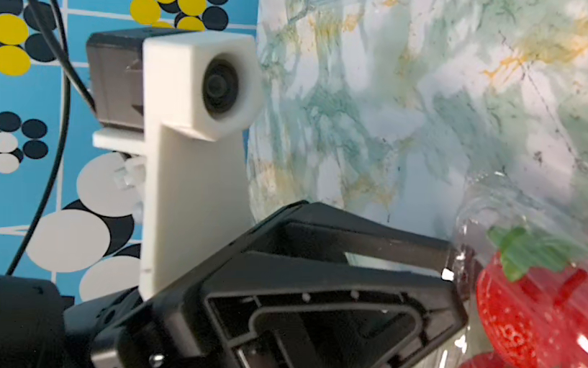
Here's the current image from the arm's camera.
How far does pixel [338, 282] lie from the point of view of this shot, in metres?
roughly 0.151 metres

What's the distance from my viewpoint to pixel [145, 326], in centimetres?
roughly 17.8 centimetres

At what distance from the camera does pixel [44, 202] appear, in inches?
roughly 23.7 inches

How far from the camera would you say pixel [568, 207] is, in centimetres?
roughly 13.7 centimetres

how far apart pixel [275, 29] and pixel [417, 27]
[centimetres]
roughly 25.3 centimetres

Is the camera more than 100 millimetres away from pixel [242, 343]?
yes

